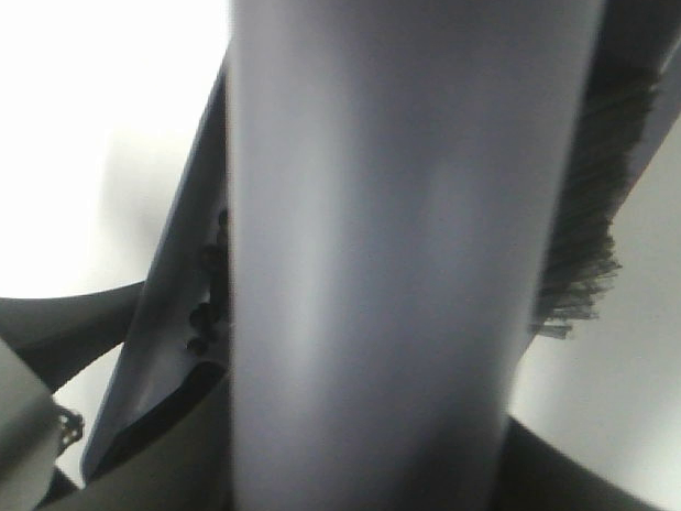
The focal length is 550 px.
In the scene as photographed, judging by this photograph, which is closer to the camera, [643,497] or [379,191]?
[379,191]

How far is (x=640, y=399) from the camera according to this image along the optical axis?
14.7 cm

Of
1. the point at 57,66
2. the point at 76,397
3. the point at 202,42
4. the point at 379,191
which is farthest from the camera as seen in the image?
the point at 76,397

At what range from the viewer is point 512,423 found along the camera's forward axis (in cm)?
8.5

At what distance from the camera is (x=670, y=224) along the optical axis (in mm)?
130

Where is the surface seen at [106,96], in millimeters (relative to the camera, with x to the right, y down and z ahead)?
(-92, -63, 217)

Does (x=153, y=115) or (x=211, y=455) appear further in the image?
(x=153, y=115)

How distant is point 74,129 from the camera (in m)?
0.234

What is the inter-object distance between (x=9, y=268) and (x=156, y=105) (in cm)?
16.1

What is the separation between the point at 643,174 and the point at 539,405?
72 mm

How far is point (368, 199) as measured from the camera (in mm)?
60

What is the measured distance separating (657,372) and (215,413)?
0.377ft

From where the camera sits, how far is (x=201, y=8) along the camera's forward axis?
179 mm

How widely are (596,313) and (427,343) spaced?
0.306 ft

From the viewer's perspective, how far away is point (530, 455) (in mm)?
75

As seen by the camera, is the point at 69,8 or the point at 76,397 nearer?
the point at 69,8

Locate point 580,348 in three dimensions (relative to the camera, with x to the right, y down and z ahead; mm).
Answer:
(65, 25, 151)

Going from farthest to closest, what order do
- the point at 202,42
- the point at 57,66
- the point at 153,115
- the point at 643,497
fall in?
the point at 57,66, the point at 153,115, the point at 202,42, the point at 643,497

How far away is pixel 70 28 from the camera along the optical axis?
0.215m

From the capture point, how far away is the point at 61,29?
8.58 inches

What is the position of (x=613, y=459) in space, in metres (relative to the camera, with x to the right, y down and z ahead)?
(0.076, 0.057, 0.157)

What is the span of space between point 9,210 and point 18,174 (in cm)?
2.6
